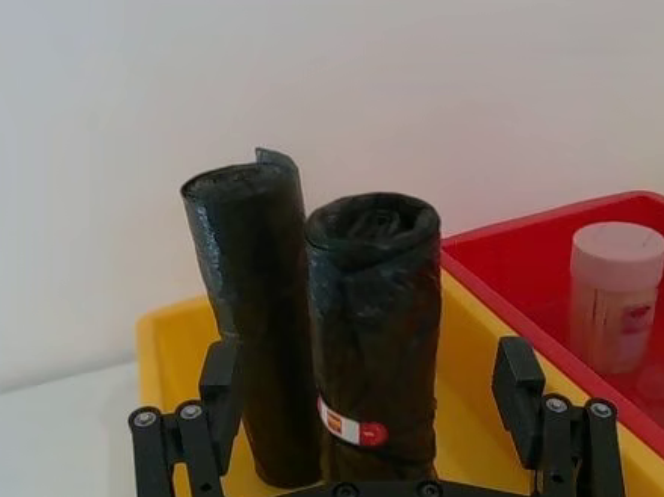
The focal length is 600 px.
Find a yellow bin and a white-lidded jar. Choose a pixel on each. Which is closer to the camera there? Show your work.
Yellow bin: pixel (174, 337), depth ≈ 35.1 cm
White-lidded jar: pixel (617, 259), depth ≈ 31.9 cm
Depths: 31.9 < 35.1
Answer: white-lidded jar
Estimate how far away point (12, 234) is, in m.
0.378
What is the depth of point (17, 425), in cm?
38.3
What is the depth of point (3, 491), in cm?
33.3
